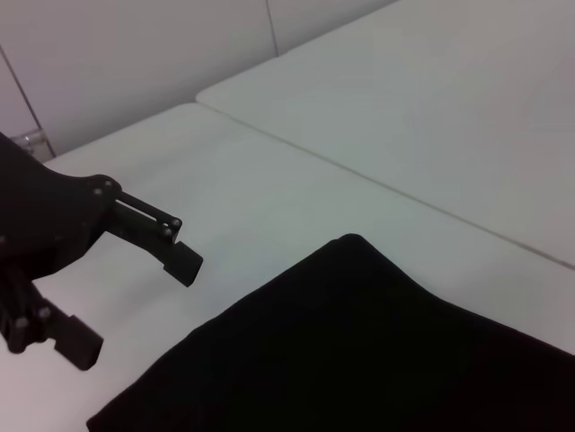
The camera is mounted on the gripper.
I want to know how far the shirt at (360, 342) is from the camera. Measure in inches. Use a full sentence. Measured from the camera, the shirt at (360, 342) is 14.5 inches away.
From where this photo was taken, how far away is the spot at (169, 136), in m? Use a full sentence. The spot at (169, 136) is at a depth of 0.711 metres.
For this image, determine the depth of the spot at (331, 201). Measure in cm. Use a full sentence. The distance between the lens and the spot at (331, 201) is 51.8 centimetres.
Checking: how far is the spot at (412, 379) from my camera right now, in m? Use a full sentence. The spot at (412, 379) lies at roughly 0.338 metres from the camera.
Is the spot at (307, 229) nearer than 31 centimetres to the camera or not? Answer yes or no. No
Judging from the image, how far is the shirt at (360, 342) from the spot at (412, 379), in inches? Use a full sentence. Between the shirt at (360, 342) and the spot at (412, 379), the distance is 1.8 inches.
